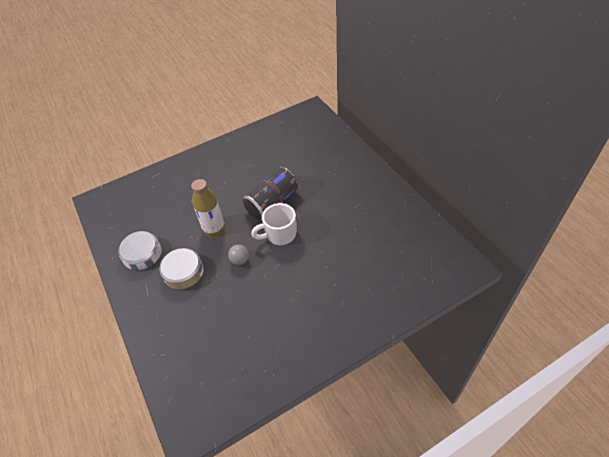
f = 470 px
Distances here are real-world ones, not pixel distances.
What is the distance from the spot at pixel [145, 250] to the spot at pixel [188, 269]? 11.5 cm
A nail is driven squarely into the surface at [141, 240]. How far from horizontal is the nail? 90°
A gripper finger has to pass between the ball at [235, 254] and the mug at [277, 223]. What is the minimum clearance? 2.8 cm
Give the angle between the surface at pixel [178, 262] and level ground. 0°
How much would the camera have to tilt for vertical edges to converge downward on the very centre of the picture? 38°
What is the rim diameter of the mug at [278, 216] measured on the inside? 6.3 cm
